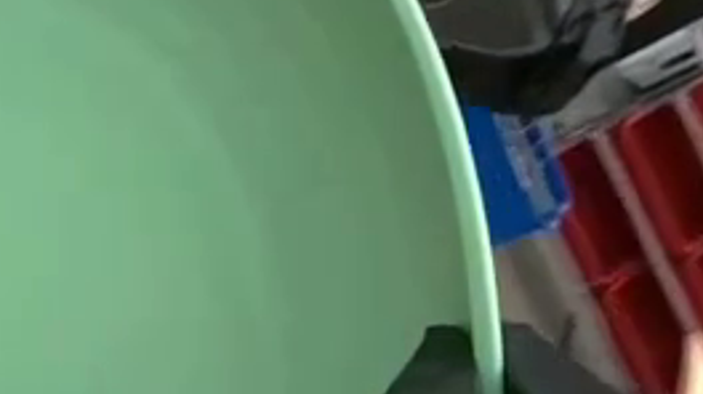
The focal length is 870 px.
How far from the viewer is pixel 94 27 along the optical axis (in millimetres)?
154

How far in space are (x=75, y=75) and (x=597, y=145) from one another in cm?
328.7

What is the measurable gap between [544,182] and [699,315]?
3.804ft

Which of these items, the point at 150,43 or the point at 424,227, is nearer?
the point at 424,227

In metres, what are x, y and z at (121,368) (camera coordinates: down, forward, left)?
(0.031, 0.153, 0.041)

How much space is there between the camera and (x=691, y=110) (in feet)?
10.162

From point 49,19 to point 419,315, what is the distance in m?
0.088

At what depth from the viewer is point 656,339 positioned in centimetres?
338.3

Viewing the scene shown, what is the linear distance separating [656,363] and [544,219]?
1.344 metres

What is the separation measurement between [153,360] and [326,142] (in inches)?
2.07

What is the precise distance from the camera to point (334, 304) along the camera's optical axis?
13.4cm

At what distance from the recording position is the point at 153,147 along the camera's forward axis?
153mm

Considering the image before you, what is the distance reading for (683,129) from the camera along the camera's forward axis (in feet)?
10.472

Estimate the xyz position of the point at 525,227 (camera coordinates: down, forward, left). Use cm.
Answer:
(8.6, 237.0, -48.9)

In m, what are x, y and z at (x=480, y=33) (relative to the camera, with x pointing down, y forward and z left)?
(-0.096, 0.498, -0.076)

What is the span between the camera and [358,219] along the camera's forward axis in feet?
0.421

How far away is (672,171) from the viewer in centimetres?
326.2

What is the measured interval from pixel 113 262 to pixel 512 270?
11.083ft

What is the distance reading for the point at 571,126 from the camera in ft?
11.312

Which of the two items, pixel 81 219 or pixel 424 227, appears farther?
pixel 81 219
